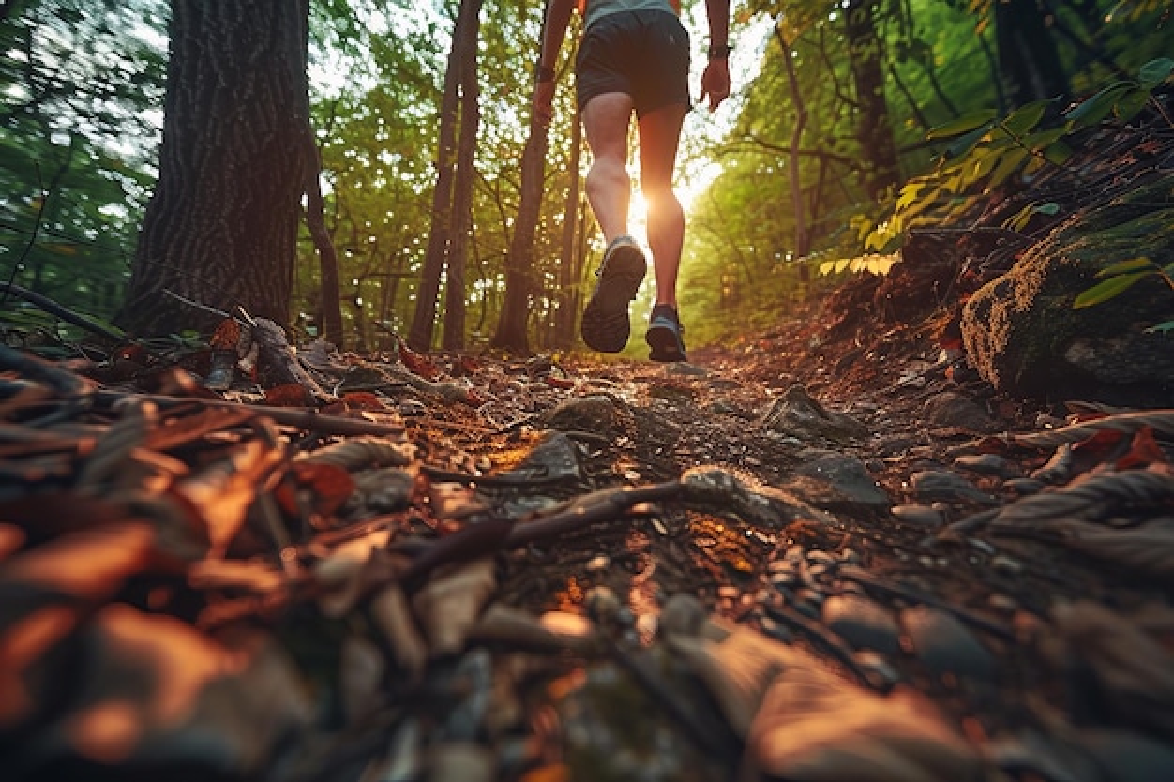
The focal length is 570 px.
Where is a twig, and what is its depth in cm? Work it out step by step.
Location: (274, 411)
Endpoints: (98, 392), (402, 434)
Span in the image = √((402 - 98)² + (434 - 392)²) = 307 px
Real span ≈ 22.9 cm
Depth = focal length · real span / span in the image = 570 · 22.9 / 307 = 42.5 cm
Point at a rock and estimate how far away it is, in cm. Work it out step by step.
Location: (811, 419)
Endpoints: (769, 409), (867, 434)
Span in the image = √((867 - 769)² + (434 - 409)²) = 101 px
Real span ≈ 12.9 cm
Depth = focal length · real span / span in the image = 570 · 12.9 / 101 = 72.8 cm
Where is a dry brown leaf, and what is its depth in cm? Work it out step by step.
Location: (175, 698)
Endpoints: (70, 702), (306, 702)
Span in the image = 306 - 70 = 236 px
Real span ≈ 9.3 cm
Depth = focal length · real span / span in the image = 570 · 9.3 / 236 = 22.5 cm
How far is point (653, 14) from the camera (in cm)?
92.7
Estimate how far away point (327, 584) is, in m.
0.27
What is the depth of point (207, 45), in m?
0.90
